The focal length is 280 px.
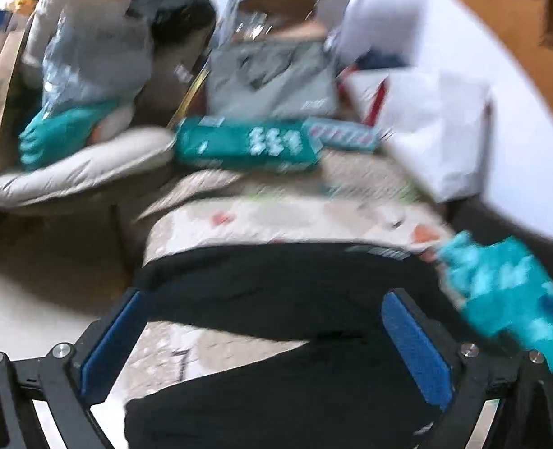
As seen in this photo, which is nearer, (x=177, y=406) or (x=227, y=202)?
(x=177, y=406)

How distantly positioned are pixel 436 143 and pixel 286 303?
53.9cm

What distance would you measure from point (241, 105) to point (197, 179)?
331mm

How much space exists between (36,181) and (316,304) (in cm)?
59.1

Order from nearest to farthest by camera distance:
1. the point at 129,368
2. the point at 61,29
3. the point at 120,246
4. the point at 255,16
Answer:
the point at 129,368
the point at 61,29
the point at 120,246
the point at 255,16

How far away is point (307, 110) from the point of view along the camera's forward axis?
74.1cm

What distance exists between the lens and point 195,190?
0.560 meters

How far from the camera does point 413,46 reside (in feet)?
3.016

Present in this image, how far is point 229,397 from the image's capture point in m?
0.266

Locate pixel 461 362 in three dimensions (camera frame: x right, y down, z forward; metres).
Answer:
(0.058, 0.044, 0.064)

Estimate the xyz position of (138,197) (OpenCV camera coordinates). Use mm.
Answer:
(-288, -54, 526)

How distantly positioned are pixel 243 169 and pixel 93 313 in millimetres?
595

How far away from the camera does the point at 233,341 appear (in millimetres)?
337

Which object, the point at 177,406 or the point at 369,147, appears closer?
the point at 177,406

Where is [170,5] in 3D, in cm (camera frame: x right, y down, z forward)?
(-36.7, -76.8, 69.5)

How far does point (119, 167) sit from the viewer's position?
46.4 cm

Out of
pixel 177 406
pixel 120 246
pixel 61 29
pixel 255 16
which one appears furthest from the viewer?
pixel 255 16

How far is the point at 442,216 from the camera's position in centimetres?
70.3

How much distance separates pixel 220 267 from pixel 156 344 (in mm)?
154

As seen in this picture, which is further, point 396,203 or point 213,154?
point 396,203

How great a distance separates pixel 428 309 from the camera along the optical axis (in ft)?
1.361

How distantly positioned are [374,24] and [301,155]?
1.175 m

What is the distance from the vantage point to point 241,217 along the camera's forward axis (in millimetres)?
544
